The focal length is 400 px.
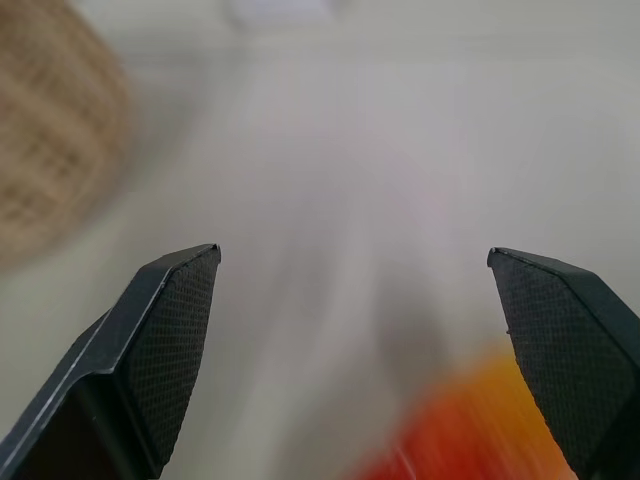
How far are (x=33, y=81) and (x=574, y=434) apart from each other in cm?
25.4

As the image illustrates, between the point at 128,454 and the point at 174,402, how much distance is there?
0.012 meters

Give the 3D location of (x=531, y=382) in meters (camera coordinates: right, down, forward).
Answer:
(0.046, 0.030, 0.082)

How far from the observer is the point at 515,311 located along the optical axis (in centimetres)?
9.0

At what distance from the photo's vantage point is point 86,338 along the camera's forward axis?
0.060 meters

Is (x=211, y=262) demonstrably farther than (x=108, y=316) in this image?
Yes

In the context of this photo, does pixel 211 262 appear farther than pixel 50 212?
No

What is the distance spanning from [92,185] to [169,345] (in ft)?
0.663

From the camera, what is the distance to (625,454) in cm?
6.0

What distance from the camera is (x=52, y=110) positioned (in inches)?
8.14

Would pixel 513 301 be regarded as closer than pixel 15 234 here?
Yes

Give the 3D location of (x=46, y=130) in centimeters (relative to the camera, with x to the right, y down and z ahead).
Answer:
(-14.0, -5.7, 20.4)

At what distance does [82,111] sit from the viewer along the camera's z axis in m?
0.225

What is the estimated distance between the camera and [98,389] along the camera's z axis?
0.055 m

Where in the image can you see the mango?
(471, 436)

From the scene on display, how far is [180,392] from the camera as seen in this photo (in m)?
0.074

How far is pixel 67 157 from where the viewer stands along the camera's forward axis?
0.217m

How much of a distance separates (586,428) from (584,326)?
0.017 meters
